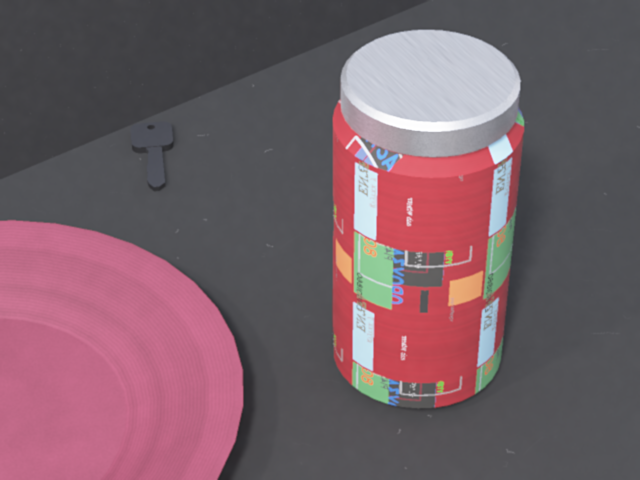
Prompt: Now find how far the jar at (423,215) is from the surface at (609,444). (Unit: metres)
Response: 0.130

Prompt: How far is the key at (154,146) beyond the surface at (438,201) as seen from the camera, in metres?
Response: 0.208

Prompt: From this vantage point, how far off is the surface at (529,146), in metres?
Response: 0.742

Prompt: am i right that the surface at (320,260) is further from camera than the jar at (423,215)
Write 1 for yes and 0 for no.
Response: 1

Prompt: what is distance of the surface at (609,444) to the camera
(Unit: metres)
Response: 0.588

